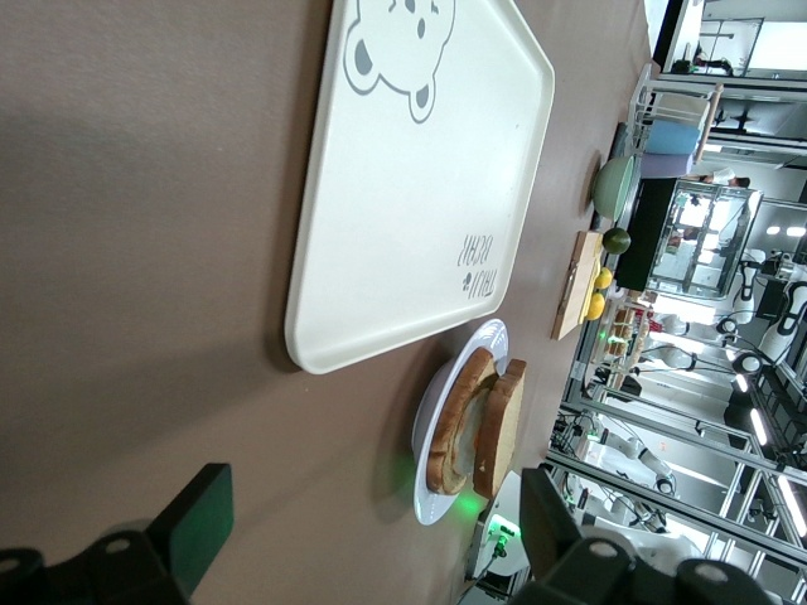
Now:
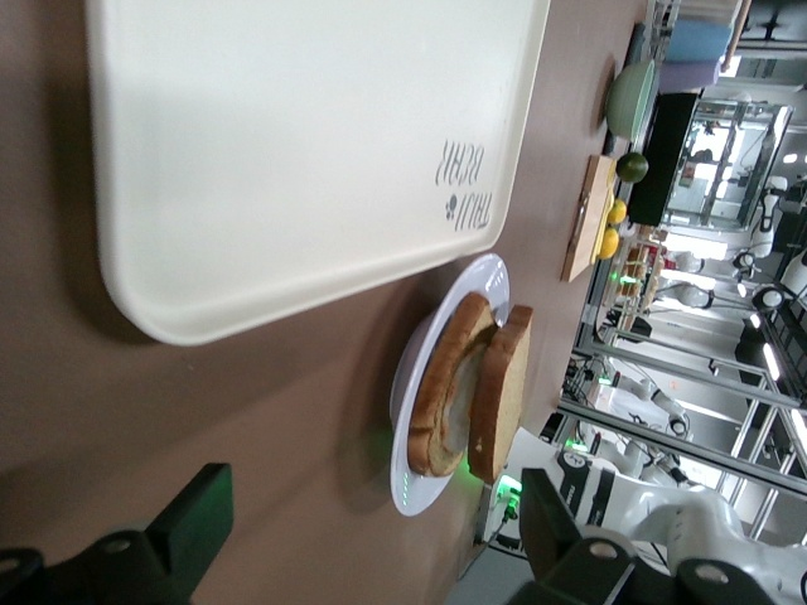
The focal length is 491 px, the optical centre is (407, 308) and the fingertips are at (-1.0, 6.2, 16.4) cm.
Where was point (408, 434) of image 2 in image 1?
[428, 455]
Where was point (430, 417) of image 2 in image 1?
[445, 444]
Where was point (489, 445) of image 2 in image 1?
[490, 467]
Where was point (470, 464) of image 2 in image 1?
[475, 484]
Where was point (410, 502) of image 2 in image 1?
[425, 513]
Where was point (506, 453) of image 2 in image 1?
[501, 480]
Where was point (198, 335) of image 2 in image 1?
[322, 368]
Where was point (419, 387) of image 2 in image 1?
[438, 419]
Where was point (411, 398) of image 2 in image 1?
[433, 427]
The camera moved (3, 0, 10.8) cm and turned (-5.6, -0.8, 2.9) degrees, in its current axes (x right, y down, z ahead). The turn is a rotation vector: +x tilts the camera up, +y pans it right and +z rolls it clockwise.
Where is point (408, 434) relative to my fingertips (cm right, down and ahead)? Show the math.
Same point in image 1: (428, 455)
Lens distortion: small
With the camera's turn undone = (428, 455) rotated by (5.6, 0.8, -2.9) degrees = (440, 403)
Shift in x = 440 - 408 = 32 px
Pixels from centre = 440 - 407 = 33 px
Depth = (focal length * move right - pixels from centre * move ahead) / shift = (491 * 3 - 33 * 10.8) / 32 = (1473 - 356.4) / 32 = 1116.6 / 32 = 34.9 cm
Right of the camera = (x - centre x) * depth / focal length = (408 - 407) * 34.9 / 491 = 0.1 cm
Down from the camera = (y - centre y) * depth / focal length = (434 - 308) * 34.9 / 491 = 9.0 cm
From the fingertips = (right, down, depth) - fingertips = (0.1, 9.0, 34.9) - (-1.0, 6.2, 16.4) = (1.1, 2.8, 18.5) cm
Between the fingers? no
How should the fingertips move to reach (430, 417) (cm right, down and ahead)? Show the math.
Same point in image 1: (445, 444)
Lens distortion: small
With the camera's turn undone = (445, 444) rotated by (5.6, 0.8, -2.9) degrees = (457, 391)
Shift in x = 457 - 430 = 27 px
Pixels from centre = 457 - 407 = 50 px
Depth = (focal length * move right - pixels from centre * move ahead) / shift = (491 * 3 - 50 * 10.8) / 27 = (1473 - 540) / 27 = 933 / 27 = 34.6 cm
Right of the camera = (x - centre x) * depth / focal length = (430 - 407) * 34.6 / 491 = 1.6 cm
Down from the camera = (y - centre y) * depth / focal length = (417 - 308) * 34.6 / 491 = 7.7 cm
From the fingertips = (right, down, depth) - fingertips = (1.6, 7.7, 34.6) - (-1.0, 6.2, 16.4) = (2.6, 1.5, 18.2) cm
Between the fingers? no
